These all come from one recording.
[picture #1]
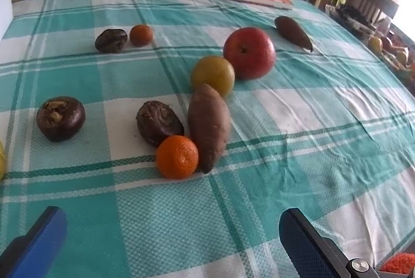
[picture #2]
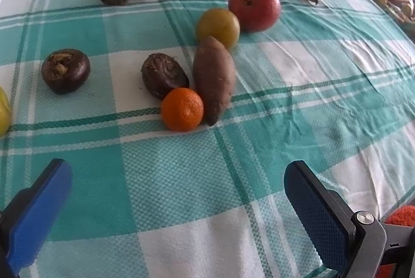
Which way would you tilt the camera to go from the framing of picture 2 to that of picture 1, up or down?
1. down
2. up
2. up
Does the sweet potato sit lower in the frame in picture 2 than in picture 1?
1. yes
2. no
2. no
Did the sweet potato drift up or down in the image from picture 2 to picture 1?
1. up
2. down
2. down
